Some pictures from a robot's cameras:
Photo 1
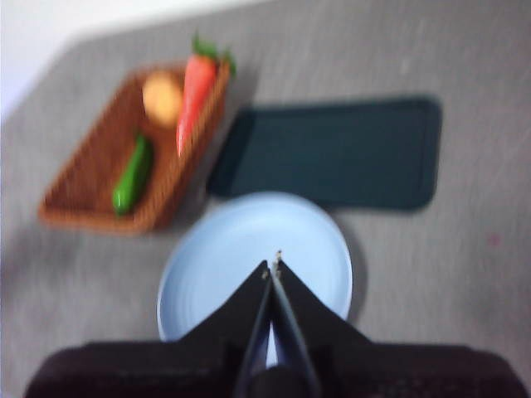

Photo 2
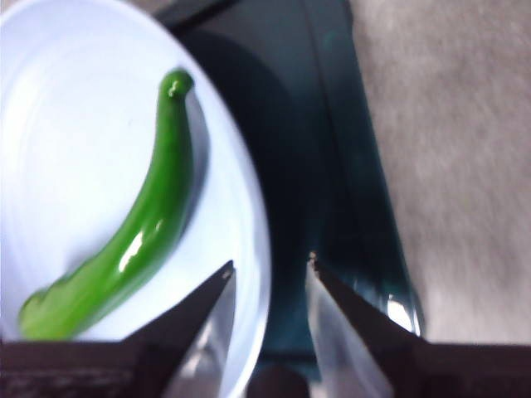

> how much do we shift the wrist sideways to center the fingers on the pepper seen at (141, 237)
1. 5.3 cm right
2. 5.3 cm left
2
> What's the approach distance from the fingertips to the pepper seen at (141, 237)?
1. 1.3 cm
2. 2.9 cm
2
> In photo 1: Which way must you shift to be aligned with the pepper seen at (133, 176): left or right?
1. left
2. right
1
